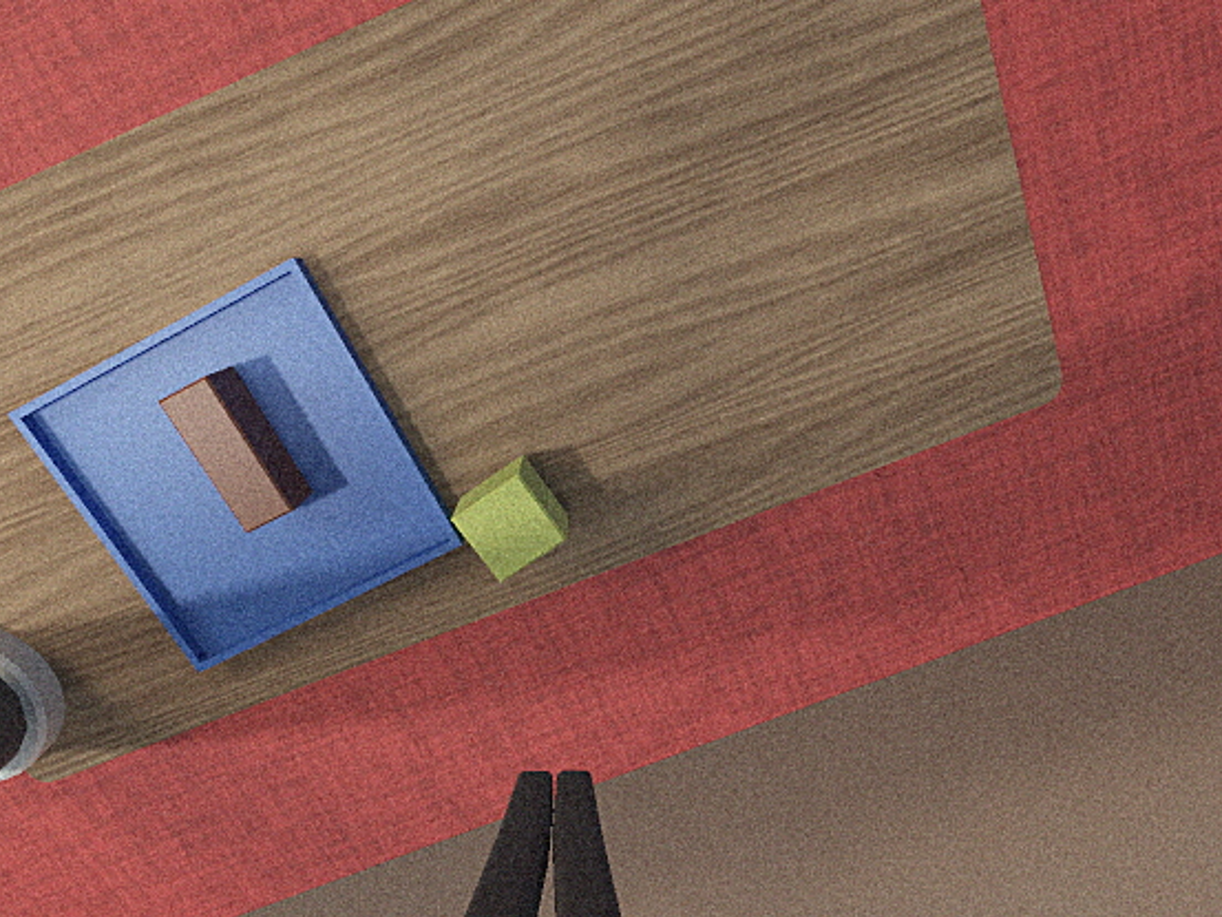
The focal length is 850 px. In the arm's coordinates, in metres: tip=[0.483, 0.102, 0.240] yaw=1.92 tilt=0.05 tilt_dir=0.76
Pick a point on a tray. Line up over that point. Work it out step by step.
Tray: pixel (184, 518)
Where the gripper would land: (568, 451)
Offset right in the picture ≈ -0.199 m
Offset up in the picture ≈ -0.030 m
Picture right, in the arm's axes = (cos(yaw), sin(yaw)) = (cos(1.92), sin(1.92)) = (-0.342, 0.940)
Picture up, in the arm's axes = (-sin(yaw), cos(yaw)) = (-0.940, -0.342)
Move = offset right × picture right + offset up × picture up = -0.199 × (-0.342, 0.940) + (-0.030) × (-0.940, -0.342) = (0.096, -0.177) m
Target = tip + move = (0.483, 0.102) + (0.096, -0.177) = (0.579, -0.075) m
Length of the move = √(0.096² + (-0.177)²) = 0.201 m
Lined up before the move (within 0.02 m)? 0.201 ≥ 0.02, so no
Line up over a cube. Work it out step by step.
Cube: pixel (511, 518)
Where the gripper would land: (568, 451)
Offset right in the picture ≈ -0.027 m
Offset up in the picture ≈ -0.022 m
Picture right, in the arm's axes = (cos(yaw), sin(yaw)) = (cos(1.92), sin(1.92)) = (-0.342, 0.940)
Picture up, in the arm's axes = (-sin(yaw), cos(yaw)) = (-0.940, -0.342)
Move = offset right × picture right + offset up × picture up = -0.027 × (-0.342, 0.940) + (-0.022) × (-0.940, -0.342) = (0.030, -0.018) m
Target = tip + move = (0.483, 0.102) + (0.030, -0.018) = (0.513, 0.084) m
Length of the move = √(0.030² + (-0.018)²) = 0.035 m
Lined up before the move (within 0.02 m)? 0.035 ≥ 0.02, so no
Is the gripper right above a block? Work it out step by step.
Block: pixel (237, 447)
Where the gripper would land: (568, 451)
Offset right in the picture ≈ -0.152 m
Offset up in the picture ≈ 0.014 m
Picture right, in the arm's axes = (cos(yaw), sin(yaw)) = (cos(1.92), sin(1.92)) = (-0.342, 0.940)
Picture up, in the arm's axes = (-sin(yaw), cos(yaw)) = (-0.940, -0.342)
Move = offset right × picture right + offset up × picture up = -0.152 × (-0.342, 0.940) + 0.014 × (-0.940, -0.342) = (0.039, -0.148) m
Target = tip + move = (0.483, 0.102) + (0.039, -0.148) = (0.522, -0.046) m
Length of the move = √(0.039² + (-0.148)²) = 0.153 m
Lined up (within 0.02 m)? 0.153 ≥ 0.02, so no
